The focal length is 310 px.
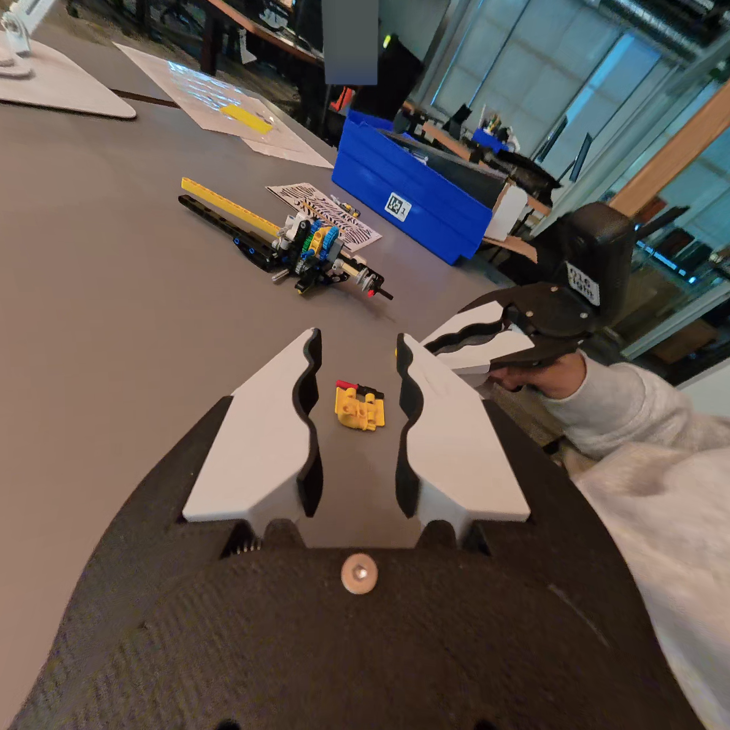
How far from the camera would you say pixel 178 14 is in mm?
3750

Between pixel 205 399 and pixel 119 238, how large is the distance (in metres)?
0.158

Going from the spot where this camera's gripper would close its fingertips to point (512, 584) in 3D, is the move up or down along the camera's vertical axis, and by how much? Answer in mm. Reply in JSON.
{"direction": "down", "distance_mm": 49}

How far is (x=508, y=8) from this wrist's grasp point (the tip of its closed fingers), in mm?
7880

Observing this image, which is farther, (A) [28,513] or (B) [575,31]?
(B) [575,31]

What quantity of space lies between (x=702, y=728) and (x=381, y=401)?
20.5cm

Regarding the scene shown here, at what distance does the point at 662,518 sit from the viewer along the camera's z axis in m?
0.202

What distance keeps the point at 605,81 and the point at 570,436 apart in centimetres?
741.2

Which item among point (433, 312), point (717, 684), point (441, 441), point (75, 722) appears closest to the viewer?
point (75, 722)

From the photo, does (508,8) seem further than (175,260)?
Yes

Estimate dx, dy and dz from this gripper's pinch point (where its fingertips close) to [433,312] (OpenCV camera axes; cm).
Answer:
(8.8, -5.3, 23.9)

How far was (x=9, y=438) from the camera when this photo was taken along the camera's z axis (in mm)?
132

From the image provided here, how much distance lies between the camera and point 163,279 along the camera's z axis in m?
0.227

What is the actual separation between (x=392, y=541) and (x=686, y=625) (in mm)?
152

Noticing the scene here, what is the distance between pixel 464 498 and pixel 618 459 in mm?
301

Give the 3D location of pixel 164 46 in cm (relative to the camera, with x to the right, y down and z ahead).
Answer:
(-199.0, -315.3, 303.3)

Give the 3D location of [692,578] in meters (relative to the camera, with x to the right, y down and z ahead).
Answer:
(0.181, 0.118, 0.169)

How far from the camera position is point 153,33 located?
314.7 cm

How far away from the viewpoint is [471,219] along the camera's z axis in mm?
479

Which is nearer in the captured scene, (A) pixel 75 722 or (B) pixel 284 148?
(A) pixel 75 722

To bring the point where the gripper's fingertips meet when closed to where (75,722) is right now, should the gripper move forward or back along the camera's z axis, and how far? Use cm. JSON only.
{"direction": "back", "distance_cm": 11.6}

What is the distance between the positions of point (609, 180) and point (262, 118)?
6.527 metres

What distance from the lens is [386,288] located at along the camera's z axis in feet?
1.234

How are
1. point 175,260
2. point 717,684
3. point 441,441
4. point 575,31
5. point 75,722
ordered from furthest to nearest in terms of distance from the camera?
1. point 575,31
2. point 175,260
3. point 717,684
4. point 441,441
5. point 75,722

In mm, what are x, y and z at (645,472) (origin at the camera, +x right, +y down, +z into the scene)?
(223, 85, 243)

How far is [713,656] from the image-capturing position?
143 millimetres

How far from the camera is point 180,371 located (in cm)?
18.6
